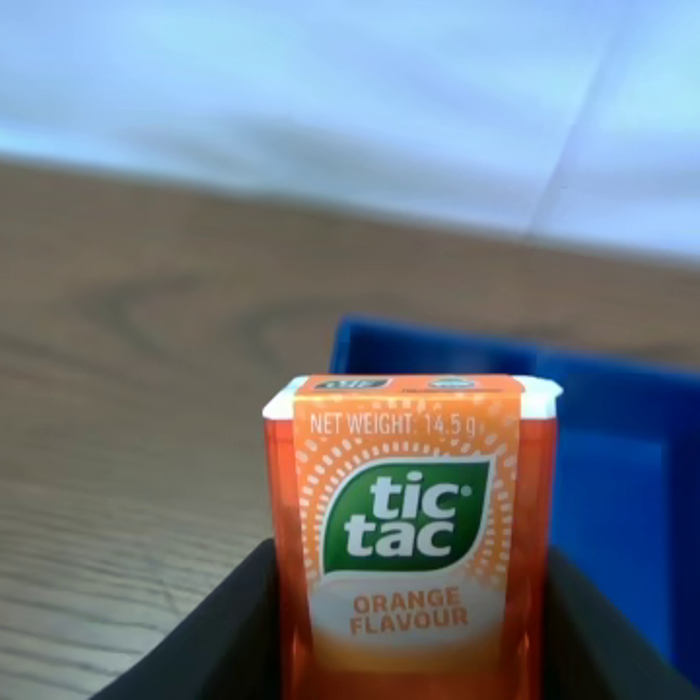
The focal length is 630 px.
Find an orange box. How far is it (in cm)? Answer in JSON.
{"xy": [409, 455], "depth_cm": 7.6}
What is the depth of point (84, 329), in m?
0.370
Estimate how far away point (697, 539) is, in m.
0.301
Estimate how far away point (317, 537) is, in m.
0.079
